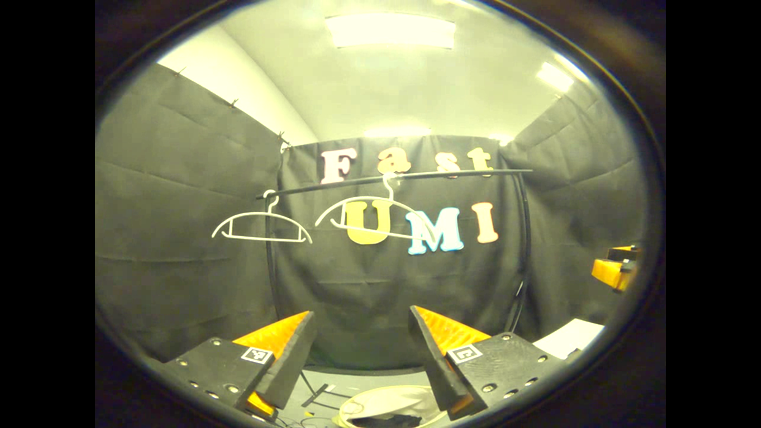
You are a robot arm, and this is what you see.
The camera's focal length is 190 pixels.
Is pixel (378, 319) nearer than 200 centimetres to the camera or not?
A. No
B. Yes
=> B
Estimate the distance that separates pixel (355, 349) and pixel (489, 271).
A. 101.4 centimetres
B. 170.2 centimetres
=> A
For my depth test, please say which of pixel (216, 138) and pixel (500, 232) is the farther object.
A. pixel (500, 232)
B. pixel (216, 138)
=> A
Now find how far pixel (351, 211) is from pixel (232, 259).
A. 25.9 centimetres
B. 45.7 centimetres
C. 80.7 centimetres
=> C
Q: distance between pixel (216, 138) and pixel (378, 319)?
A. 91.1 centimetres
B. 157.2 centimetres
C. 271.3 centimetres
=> B
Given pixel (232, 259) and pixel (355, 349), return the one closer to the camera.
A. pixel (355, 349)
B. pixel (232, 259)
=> B
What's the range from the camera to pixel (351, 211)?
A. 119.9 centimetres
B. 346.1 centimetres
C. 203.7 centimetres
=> A
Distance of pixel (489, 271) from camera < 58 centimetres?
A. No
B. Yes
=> A
